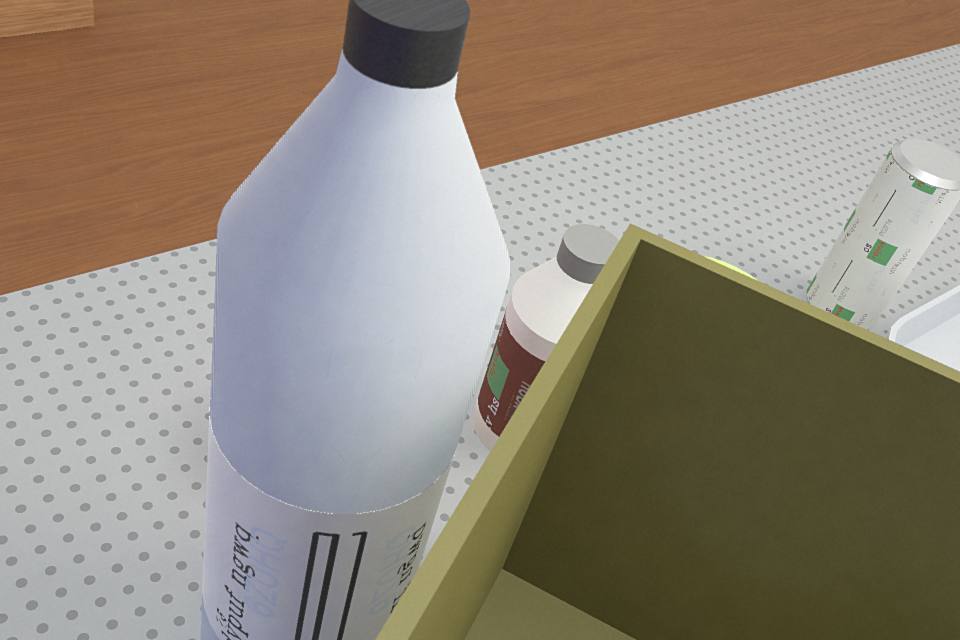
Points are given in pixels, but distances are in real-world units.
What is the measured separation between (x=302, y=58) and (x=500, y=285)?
2.039 meters

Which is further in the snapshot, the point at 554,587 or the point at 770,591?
the point at 554,587

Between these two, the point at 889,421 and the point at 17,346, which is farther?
the point at 17,346

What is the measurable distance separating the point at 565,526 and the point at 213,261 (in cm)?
29.2

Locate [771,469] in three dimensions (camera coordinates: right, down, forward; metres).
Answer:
(0.114, 0.058, 0.384)

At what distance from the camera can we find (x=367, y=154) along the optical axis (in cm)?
25.0

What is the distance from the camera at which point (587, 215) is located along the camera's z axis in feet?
2.412

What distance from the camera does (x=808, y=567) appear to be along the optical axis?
40.5 centimetres

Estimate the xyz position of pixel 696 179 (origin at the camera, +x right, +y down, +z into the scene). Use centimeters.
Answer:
(17.7, -11.5, 80.5)

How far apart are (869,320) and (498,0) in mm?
2128

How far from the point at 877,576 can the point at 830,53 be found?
8.991ft

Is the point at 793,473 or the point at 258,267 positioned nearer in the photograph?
the point at 258,267

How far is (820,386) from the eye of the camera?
0.352 m

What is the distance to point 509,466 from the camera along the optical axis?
26.4 centimetres

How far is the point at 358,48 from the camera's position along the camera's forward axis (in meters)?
0.240

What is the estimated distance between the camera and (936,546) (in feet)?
1.218

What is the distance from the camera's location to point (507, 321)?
505 millimetres

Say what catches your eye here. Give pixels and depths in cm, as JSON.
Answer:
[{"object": "can", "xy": [887, 231], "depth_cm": 64.1}]
